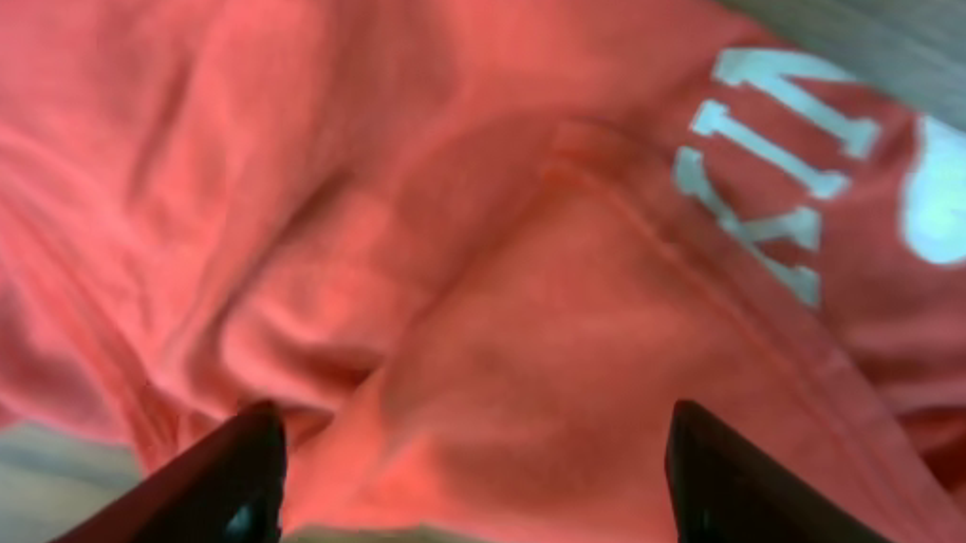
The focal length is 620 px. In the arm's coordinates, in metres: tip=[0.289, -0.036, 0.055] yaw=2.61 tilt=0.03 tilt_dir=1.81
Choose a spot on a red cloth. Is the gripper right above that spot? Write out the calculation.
Red cloth: at (407, 181)
Going straight down, the gripper lands at: (472, 222)
Offset right in the image ≈ -0.016 m
Offset up in the image ≈ 0.011 m
Image right, in the arm's axes = (cos(yaw), sin(yaw)) = (cos(2.61), sin(2.61)) = (-0.862, 0.507)
Image up, in the arm's axes = (-sin(yaw), cos(yaw)) = (-0.507, -0.862)
Move = offset right × image right + offset up × image up = -0.016 × (-0.862, 0.507) + 0.011 × (-0.507, -0.862) = (0.008, -0.018) m
New position = tip + move = (0.289, -0.036) + (0.008, -0.018) = (0.297, -0.054) m
Distance to move = √(0.008² + (-0.018)²) = 0.01970 m
Lined up (within 0.02 m)? 0.01970 < 0.02, so yes
